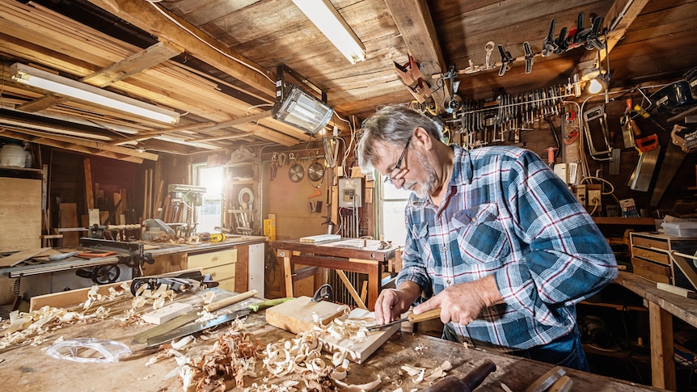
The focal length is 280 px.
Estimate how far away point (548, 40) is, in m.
2.113
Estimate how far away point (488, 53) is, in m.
2.395
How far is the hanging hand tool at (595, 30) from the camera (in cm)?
198.6
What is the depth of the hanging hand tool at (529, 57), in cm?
220.1
